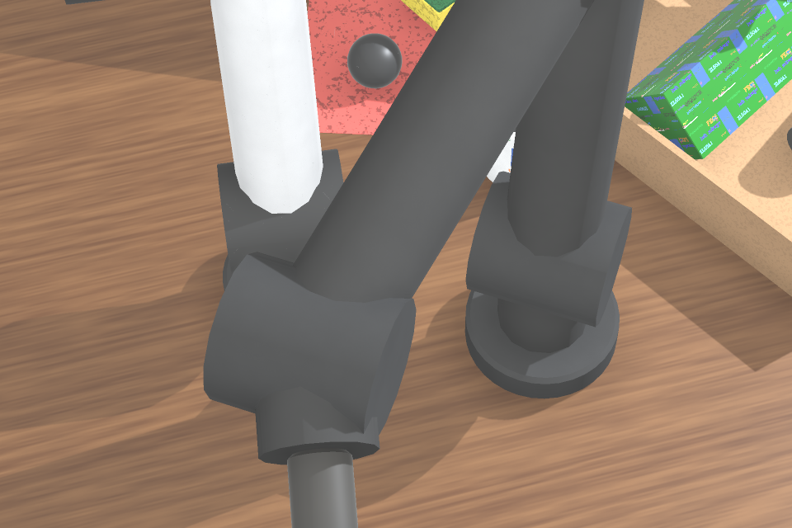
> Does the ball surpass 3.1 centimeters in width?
yes
